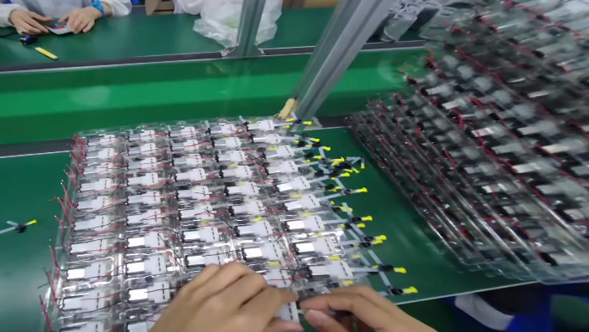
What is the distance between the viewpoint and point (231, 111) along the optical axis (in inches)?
33.50

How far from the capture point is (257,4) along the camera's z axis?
53.9 cm

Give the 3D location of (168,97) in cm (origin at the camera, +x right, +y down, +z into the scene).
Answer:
(-51.8, -39.6, 101.8)

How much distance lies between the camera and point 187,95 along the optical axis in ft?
3.491

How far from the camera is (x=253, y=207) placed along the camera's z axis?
315 mm

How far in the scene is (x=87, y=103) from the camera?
0.785 m

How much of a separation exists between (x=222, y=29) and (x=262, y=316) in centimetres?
79.2

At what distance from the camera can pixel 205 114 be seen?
0.898m

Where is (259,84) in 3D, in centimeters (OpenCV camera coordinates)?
(-12.3, -39.9, 97.3)

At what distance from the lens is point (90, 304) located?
7.95 inches

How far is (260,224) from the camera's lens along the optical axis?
1.000ft

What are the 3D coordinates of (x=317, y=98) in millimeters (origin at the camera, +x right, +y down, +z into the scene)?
(34, -143, 456)

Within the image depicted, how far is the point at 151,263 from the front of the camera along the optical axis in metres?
0.238
